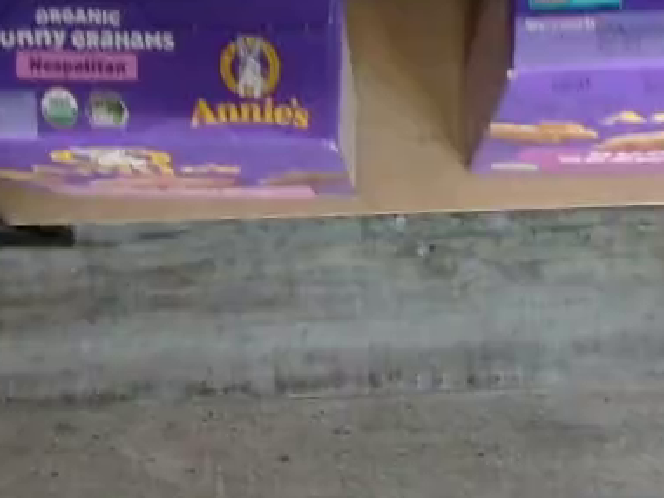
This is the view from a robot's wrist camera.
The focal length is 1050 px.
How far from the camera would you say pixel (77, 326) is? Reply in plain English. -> Seen from the camera, pixel (77, 326) lies at a depth of 0.558 m.
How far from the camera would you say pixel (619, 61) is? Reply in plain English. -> Seen from the camera, pixel (619, 61) lies at a depth of 0.279 m.
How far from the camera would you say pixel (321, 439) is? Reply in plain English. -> Seen from the camera, pixel (321, 439) lies at a depth of 0.543 m.
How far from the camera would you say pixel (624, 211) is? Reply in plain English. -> Seen from the camera, pixel (624, 211) lies at a depth of 0.543 m.
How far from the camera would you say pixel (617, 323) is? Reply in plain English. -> Seen from the camera, pixel (617, 323) lies at a depth of 0.537 m.
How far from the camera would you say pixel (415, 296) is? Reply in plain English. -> Seen from the camera, pixel (415, 296) lies at a depth of 0.546 m.
